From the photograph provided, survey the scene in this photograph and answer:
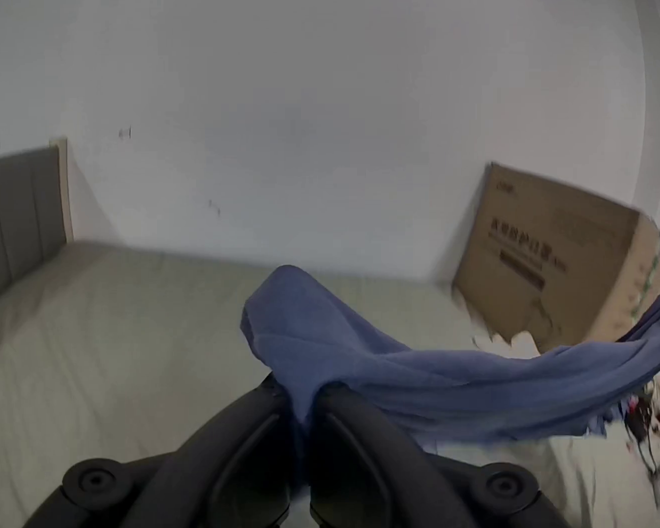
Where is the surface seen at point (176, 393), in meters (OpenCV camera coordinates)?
(-0.248, 0.219, 0.393)

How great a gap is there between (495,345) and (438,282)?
0.403m

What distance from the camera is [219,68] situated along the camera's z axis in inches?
26.01

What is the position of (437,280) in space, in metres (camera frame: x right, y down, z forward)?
(0.423, 0.069, 1.076)

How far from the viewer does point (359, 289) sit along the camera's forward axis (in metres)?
0.885

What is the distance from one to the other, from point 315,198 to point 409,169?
0.324 m

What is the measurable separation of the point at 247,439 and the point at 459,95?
105.0 centimetres

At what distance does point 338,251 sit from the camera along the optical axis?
96.7 cm

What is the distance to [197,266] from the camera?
806 mm

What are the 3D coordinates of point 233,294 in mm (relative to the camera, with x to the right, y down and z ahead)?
(-249, 82, 709)

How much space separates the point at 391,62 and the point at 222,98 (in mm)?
530

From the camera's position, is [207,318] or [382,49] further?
[382,49]

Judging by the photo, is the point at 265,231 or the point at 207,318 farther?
the point at 265,231

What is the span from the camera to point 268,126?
76.2 centimetres

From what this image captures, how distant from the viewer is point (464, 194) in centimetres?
94.4

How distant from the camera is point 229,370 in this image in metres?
0.475

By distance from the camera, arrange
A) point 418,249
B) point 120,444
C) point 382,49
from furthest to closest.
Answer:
point 418,249
point 382,49
point 120,444

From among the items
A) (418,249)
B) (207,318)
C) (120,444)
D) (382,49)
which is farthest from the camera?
(418,249)

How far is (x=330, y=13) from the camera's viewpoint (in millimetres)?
631

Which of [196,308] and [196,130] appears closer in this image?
[196,308]

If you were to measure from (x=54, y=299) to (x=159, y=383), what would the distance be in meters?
0.414

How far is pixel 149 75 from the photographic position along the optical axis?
62.3 cm

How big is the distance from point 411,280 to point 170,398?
873mm
